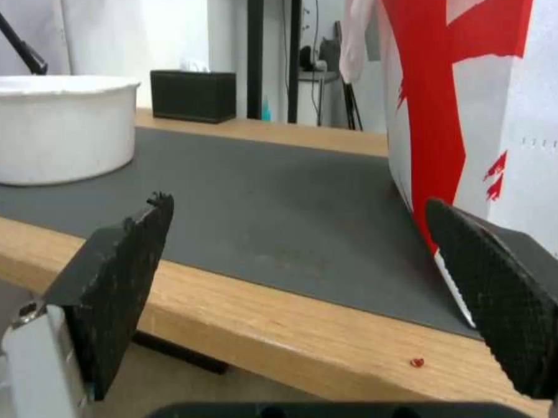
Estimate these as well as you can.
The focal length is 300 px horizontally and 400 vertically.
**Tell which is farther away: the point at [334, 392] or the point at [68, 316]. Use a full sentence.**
Measured from the camera, the farther of the point at [334, 392] and the point at [68, 316] is the point at [334, 392].

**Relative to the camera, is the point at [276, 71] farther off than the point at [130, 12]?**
Yep.

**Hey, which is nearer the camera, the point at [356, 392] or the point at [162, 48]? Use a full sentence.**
For the point at [356, 392] versus the point at [162, 48], closer to the camera is the point at [356, 392].

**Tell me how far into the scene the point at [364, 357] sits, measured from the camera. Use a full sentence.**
From the viewpoint of this photo, the point at [364, 357] is 208 mm away.

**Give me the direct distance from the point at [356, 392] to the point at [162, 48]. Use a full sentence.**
A string stretched from the point at [356, 392] to the point at [162, 48] would measure 954 mm.

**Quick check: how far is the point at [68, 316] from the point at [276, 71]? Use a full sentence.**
A string stretched from the point at [68, 316] to the point at [276, 71] would measure 1428 mm.

